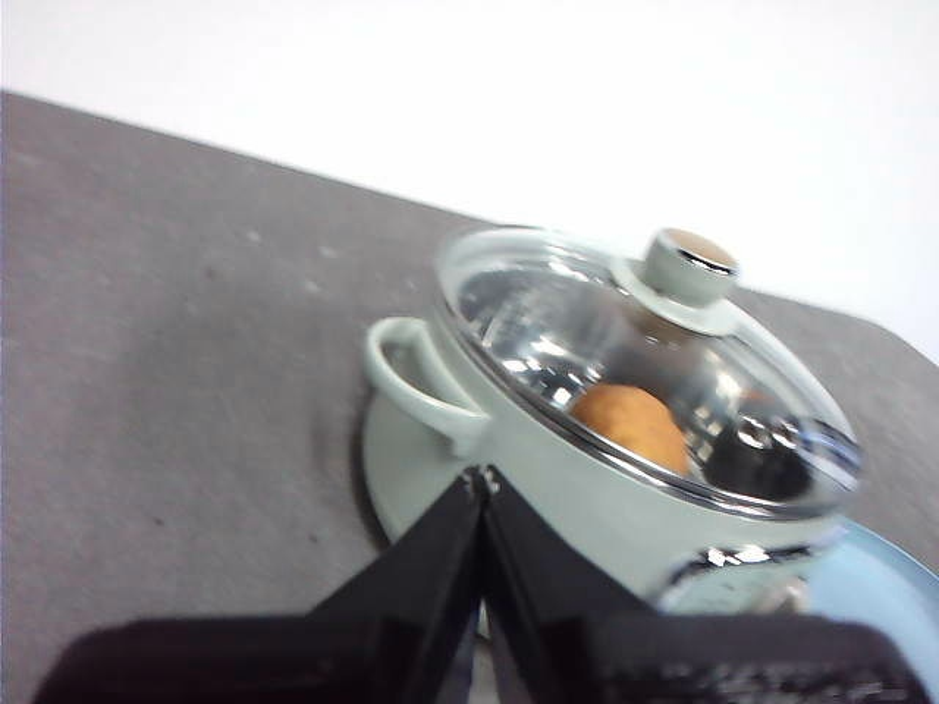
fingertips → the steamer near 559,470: 13.0 cm
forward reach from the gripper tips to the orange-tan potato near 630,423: 19.2 cm
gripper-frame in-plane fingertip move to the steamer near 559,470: 3.1 cm right, then 6.1 cm down
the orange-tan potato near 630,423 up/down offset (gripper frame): 8.1 cm down
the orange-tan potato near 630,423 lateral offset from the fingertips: 7.7 cm right
